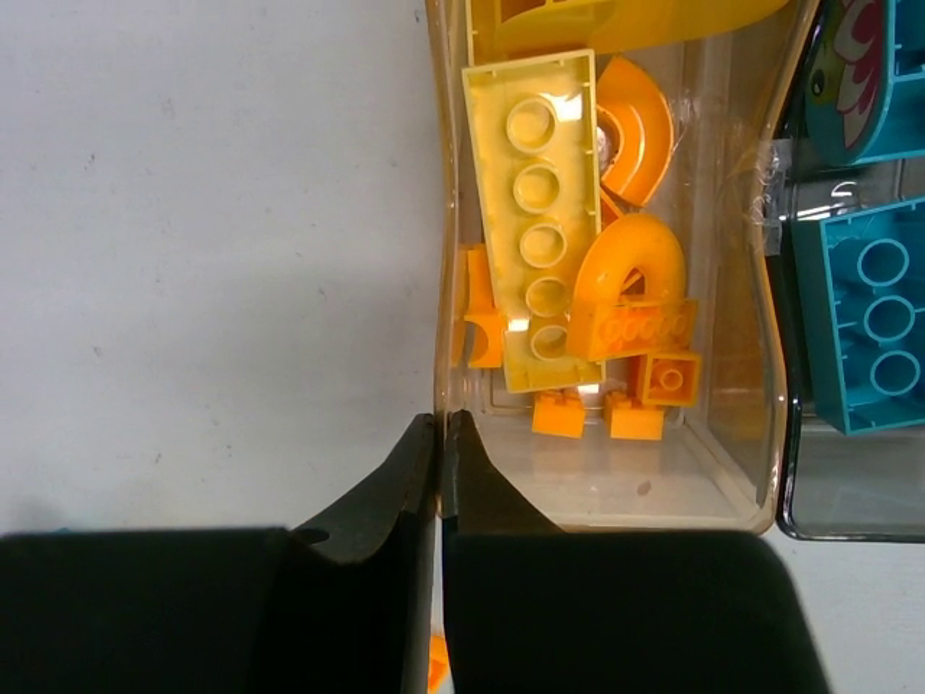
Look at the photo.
Sliding the long yellow brick at (538,217) over to the amber container at (622,499) would move it in the image in this vertical direction: down.
The sideways direction that takes the gripper toward the amber container at (622,499) is right.
Compared with the long yellow brick at (538,217), the jaws are further to the left in the image.
